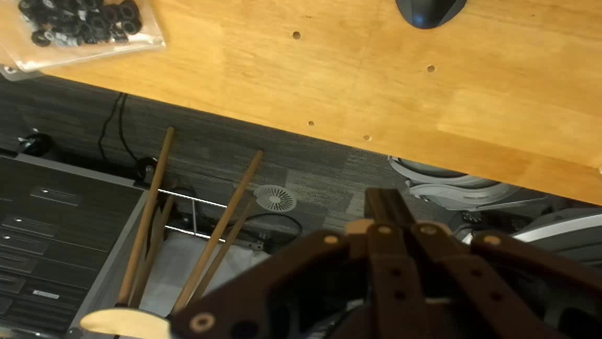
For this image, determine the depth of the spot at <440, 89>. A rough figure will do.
The spot at <440, 89> is at a depth of 0.5 m.
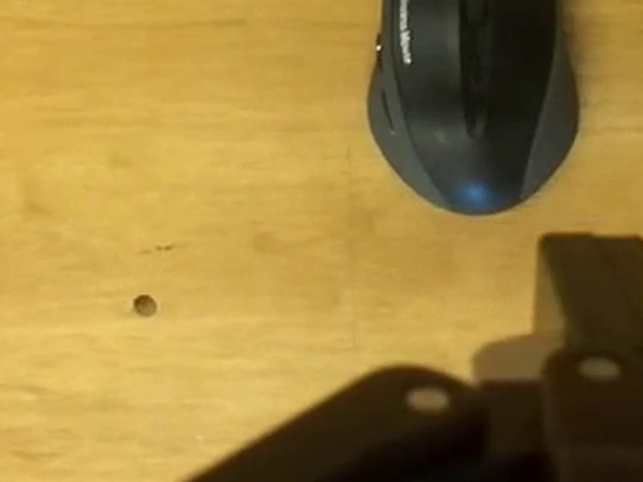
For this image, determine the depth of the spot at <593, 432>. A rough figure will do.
The spot at <593, 432> is at a depth of 0.1 m.
